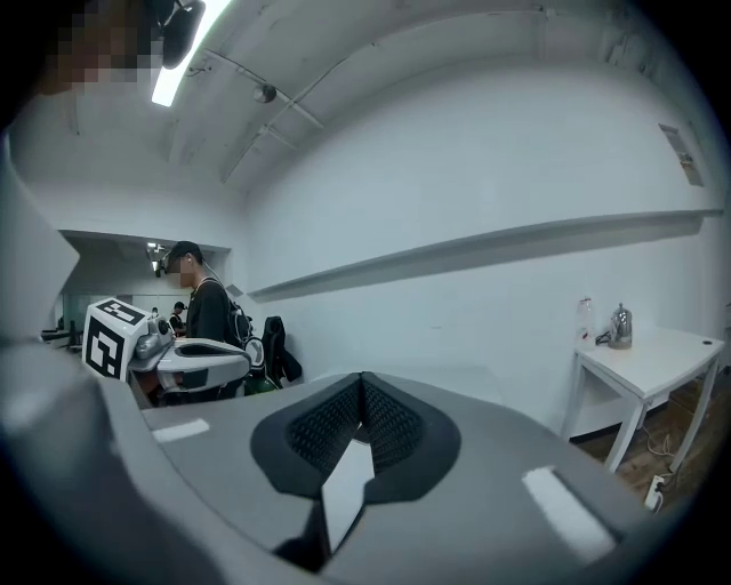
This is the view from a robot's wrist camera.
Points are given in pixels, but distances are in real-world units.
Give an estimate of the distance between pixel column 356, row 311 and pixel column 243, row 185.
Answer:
2.71 m
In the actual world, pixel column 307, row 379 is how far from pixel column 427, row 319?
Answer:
1.43 m
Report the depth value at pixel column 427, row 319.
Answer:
1.09 m
